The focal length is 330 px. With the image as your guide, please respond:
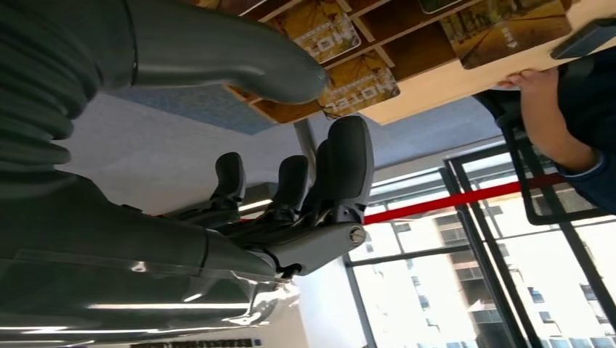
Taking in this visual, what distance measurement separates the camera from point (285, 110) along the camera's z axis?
0.897 ft

